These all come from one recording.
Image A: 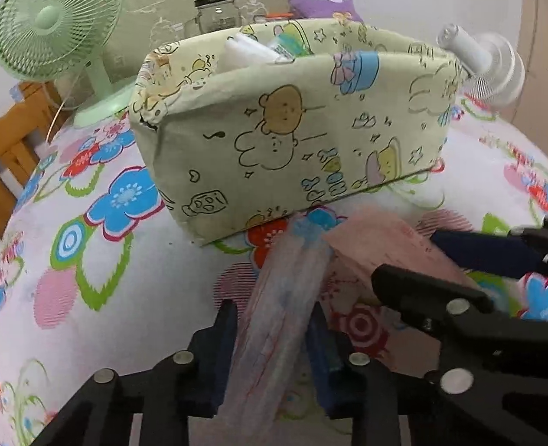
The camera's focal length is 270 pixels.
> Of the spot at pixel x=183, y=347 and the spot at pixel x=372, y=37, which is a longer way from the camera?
the spot at pixel x=372, y=37
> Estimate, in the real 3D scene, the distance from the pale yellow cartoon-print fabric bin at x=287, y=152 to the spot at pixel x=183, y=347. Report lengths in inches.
4.5 inches
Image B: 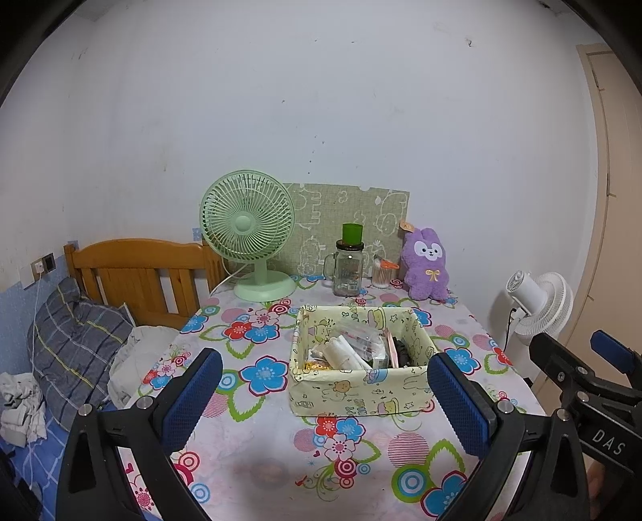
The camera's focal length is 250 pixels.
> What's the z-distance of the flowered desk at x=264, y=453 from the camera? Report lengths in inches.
9.9 inches
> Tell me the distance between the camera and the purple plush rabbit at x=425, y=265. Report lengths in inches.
25.4 inches
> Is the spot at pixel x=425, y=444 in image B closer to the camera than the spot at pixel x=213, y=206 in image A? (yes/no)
no
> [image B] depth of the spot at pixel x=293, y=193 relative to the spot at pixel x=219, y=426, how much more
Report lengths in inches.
16.3 inches
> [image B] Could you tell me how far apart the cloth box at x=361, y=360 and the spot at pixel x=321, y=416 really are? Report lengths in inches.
3.8 inches
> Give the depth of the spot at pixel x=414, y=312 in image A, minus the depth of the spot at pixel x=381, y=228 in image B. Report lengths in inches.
-25.9 inches
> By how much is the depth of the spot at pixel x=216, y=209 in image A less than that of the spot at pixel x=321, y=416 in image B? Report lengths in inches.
6.7 inches
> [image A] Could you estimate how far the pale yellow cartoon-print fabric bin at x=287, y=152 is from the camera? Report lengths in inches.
5.0 inches
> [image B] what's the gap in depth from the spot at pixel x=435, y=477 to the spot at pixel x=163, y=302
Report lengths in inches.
24.3 inches
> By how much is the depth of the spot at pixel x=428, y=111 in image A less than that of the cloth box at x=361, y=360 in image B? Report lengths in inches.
6.9 inches
